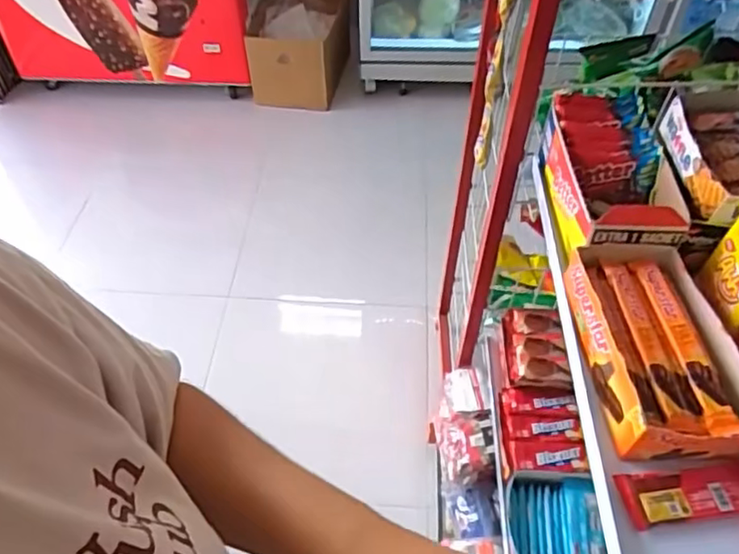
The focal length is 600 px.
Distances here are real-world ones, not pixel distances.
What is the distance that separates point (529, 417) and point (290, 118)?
6.425 ft

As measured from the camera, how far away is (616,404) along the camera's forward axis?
55.1cm

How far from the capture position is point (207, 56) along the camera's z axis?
8.414 feet

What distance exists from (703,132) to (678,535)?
437 mm

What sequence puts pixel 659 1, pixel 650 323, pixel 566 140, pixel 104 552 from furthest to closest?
1. pixel 659 1
2. pixel 566 140
3. pixel 650 323
4. pixel 104 552

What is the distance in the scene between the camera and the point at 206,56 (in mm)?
2586

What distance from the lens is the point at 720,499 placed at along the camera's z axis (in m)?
0.52

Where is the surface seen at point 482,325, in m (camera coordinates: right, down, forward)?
(0.219, 0.096, 1.193)

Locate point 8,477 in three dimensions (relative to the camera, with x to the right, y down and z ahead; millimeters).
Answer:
(-128, 71, 205)

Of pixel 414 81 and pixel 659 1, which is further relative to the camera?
pixel 414 81

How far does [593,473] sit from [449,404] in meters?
0.39

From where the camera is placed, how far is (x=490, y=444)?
44.88 inches

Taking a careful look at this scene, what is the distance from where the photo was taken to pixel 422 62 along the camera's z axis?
98.24 inches

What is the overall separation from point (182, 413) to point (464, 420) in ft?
2.77

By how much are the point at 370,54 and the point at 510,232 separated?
151.2 centimetres

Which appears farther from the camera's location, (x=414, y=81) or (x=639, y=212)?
(x=414, y=81)

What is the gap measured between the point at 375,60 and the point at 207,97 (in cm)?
77.4

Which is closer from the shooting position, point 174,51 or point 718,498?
point 718,498

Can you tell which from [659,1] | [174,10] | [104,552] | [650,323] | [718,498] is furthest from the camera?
[174,10]

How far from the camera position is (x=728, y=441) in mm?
515

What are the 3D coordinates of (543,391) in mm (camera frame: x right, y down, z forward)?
(277, 184, 979)

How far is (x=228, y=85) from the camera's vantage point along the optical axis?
104.50 inches

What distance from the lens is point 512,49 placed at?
880 mm
